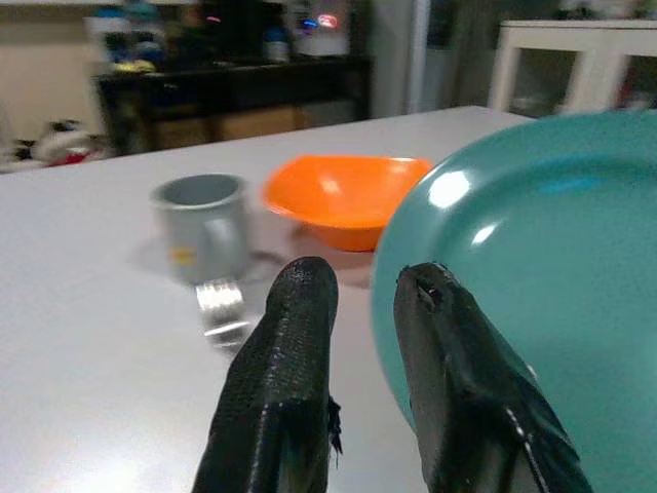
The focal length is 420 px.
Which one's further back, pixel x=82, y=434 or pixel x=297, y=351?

pixel x=82, y=434

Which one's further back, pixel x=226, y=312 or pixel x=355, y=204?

pixel x=355, y=204

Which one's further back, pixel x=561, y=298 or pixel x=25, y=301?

pixel x=25, y=301

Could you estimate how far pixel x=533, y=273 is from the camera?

7.4 inches

